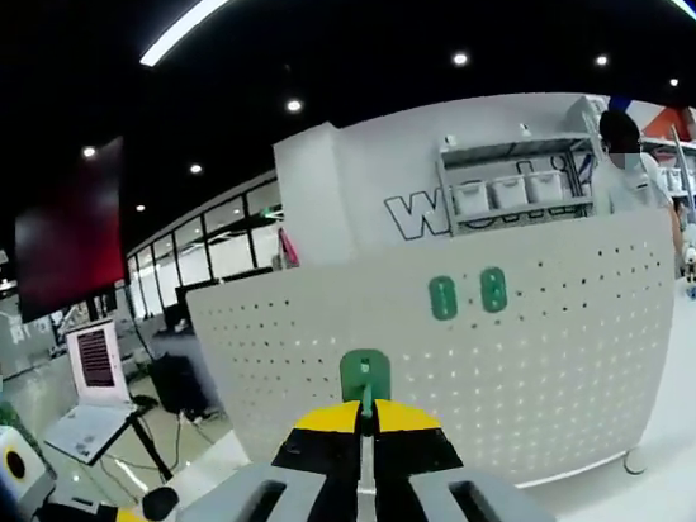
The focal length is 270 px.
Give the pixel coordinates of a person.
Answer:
[628, 165]

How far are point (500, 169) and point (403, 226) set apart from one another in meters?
1.17

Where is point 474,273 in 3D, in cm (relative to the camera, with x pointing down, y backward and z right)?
(1.1, -23.7, 12.1)

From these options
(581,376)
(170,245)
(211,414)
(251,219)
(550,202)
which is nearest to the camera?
(581,376)

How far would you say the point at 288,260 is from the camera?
2.67m

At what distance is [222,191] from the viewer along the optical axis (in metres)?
3.96

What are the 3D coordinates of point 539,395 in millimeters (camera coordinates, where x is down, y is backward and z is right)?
(151, -216, 214)

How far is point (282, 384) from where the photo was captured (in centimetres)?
33.7

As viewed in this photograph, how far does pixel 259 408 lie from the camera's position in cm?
36.3

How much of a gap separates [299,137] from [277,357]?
2821mm

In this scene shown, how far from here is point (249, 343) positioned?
349mm

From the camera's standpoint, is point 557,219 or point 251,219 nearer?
point 557,219

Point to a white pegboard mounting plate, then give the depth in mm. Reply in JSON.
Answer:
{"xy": [566, 343], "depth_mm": 204}

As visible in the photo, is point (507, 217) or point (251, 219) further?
point (251, 219)

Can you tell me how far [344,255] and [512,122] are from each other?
2316mm

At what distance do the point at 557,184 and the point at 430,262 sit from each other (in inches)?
85.28

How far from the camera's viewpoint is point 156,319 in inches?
165.02

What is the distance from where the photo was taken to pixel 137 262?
5109 millimetres

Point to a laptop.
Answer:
(90, 394)

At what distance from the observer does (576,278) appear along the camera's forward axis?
0.20 metres
